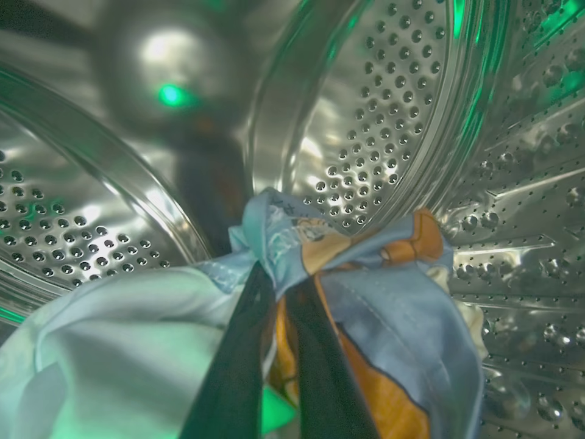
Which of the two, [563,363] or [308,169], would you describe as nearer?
[563,363]

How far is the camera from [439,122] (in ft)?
0.911

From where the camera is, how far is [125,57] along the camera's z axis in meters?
0.189

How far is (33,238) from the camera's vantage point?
0.795ft

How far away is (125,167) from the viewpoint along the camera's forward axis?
0.748 feet

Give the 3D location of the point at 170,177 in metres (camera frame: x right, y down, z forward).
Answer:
(-0.099, -0.034, 0.240)

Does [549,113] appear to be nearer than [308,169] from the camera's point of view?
Yes

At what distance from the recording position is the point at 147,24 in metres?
0.180

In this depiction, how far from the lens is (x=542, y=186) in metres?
0.203

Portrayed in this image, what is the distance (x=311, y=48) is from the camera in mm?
230

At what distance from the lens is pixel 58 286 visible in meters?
0.268

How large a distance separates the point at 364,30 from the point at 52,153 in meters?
0.260

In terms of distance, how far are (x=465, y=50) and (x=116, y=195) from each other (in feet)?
1.019

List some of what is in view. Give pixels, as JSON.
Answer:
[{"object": "clothes", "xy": [384, 292]}]

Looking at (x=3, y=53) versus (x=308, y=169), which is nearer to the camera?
(x=3, y=53)

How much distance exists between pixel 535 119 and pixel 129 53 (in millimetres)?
281

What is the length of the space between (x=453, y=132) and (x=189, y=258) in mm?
266

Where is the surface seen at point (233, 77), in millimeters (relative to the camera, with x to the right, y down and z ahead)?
(-43, -104, 215)
